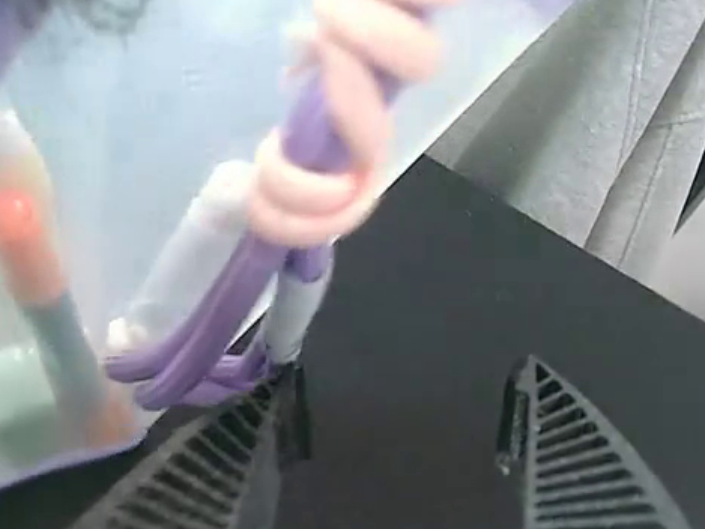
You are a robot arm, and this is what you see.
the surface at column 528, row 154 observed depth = 65.0 cm
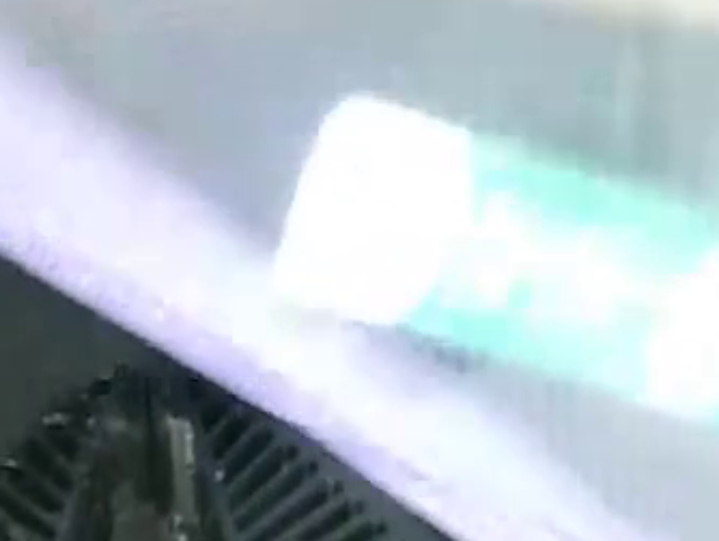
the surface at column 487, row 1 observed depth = 11.3 cm
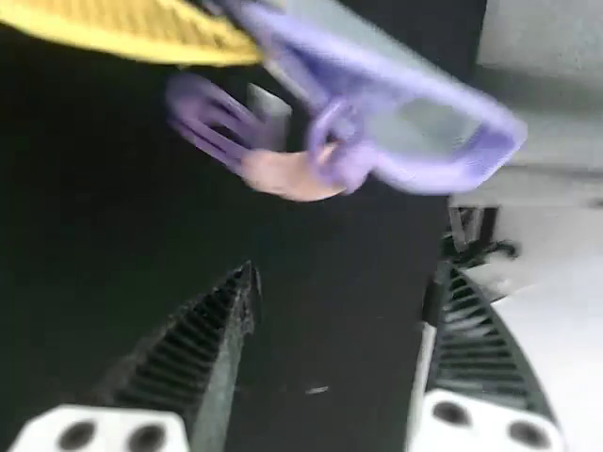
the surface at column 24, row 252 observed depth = 26.2 cm
